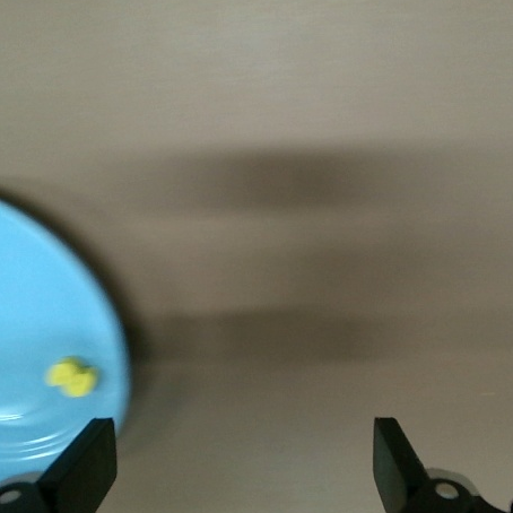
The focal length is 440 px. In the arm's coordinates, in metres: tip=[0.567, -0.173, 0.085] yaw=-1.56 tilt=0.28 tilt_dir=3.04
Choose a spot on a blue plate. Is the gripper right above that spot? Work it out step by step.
Blue plate: pixel (5, 304)
Where the gripper would land: (259, 314)
Gap right in the image ≈ -0.141 m
Gap up in the image ≈ 0.011 m
Image right, in the arm's axes = (cos(yaw), sin(yaw)) = (cos(-1.56), sin(-1.56)) = (0.011, -1.000)
Image up, in the arm's axes = (-sin(yaw), cos(yaw)) = (1.000, 0.011)
Move = gap right × image right + gap up × image up = -0.141 × (0.011, -1.000) + 0.011 × (1.000, 0.011) = (0.009, 0.141) m
Goal = tip + move = (0.567, -0.173) + (0.009, 0.141) = (0.576, -0.032) m
Length of the move = √(0.009² + 0.141²) = 0.141 m
Lined up (within 0.02 m)? 0.141 ≥ 0.02, so no
